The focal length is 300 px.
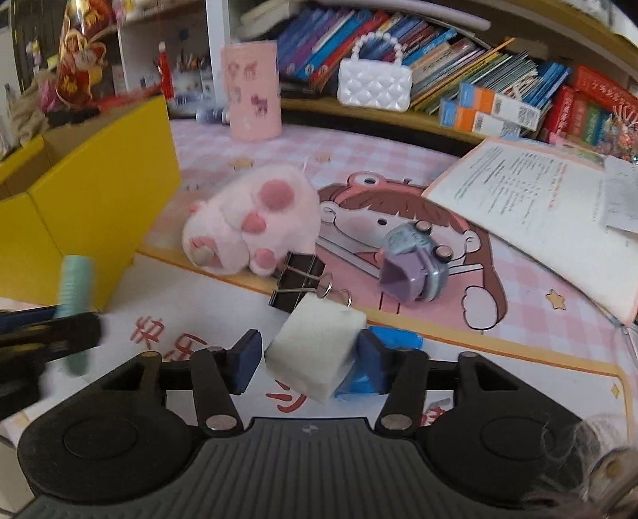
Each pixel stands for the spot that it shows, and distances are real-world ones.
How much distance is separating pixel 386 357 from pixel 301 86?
55.2 centimetres

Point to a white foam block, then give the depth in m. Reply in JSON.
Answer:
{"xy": [314, 351], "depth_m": 0.142}

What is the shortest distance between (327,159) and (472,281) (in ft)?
0.814

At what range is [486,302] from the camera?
0.673ft

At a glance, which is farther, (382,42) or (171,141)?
(382,42)

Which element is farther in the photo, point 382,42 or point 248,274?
point 382,42

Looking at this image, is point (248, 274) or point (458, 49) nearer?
point (248, 274)

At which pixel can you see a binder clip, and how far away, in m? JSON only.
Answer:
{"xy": [297, 281], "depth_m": 0.193}

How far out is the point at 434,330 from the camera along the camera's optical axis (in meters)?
0.189

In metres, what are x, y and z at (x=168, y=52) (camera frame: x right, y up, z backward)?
(-0.440, 0.667, -0.676)

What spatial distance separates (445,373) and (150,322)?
19.3 centimetres

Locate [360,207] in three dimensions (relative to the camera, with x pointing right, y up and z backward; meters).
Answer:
(0.052, 0.058, -0.295)

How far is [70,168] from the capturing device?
147 millimetres

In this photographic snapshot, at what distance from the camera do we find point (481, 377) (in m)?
0.075

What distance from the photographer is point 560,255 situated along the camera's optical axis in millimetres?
216

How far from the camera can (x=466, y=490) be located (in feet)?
0.113

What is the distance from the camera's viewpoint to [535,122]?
1.115 feet

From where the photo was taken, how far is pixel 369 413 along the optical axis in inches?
5.92
